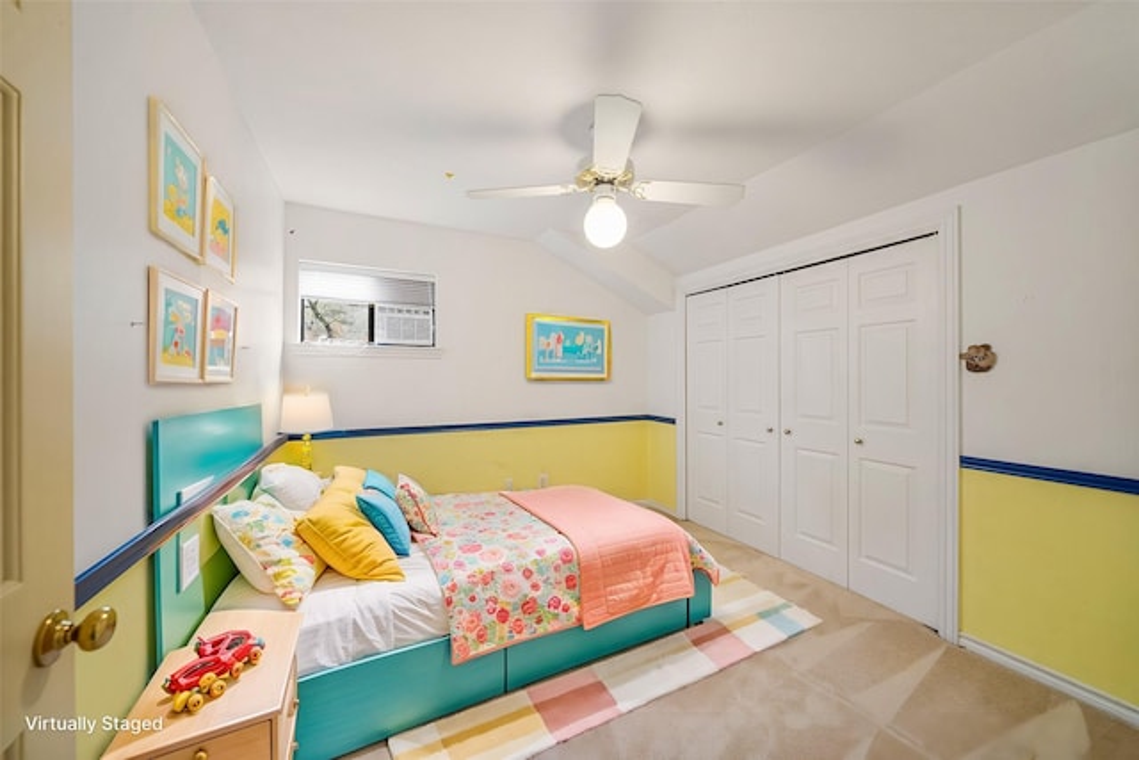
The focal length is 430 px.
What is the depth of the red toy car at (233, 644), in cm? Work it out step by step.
Opposite edges: (196, 640), (262, 649)
Real size ≈ 18.1 cm
Size in the image = √((262 - 196)² + (649 - 640)²) = 67 px
Distance from the camera = focal length × real size / size in the image = 430 × 18.1 / 67 = 116.2 cm
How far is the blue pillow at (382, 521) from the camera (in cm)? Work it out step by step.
Opposite edges: (358, 493), (410, 554)
Real size ≈ 35.7 cm
Size in the image = √((410 - 358)² + (554 - 493)²) = 80 px
Distance from the camera = focal length × real size / size in the image = 430 × 35.7 / 80 = 191.9 cm
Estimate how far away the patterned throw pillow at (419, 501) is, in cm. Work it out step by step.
Opposite edges: (401, 473), (433, 536)
Real size ≈ 36.3 cm
Size in the image = √((433 - 401)² + (536 - 473)²) = 71 px
Distance from the camera = focal length × real size / size in the image = 430 × 36.3 / 71 = 219.8 cm
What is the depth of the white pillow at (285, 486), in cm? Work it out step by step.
Opposite edges: (259, 475), (319, 497)
Real size ≈ 30.3 cm
Size in the image = √((319 - 259)² + (497 - 475)²) = 64 px
Distance from the camera = focal length × real size / size in the image = 430 × 30.3 / 64 = 203.6 cm
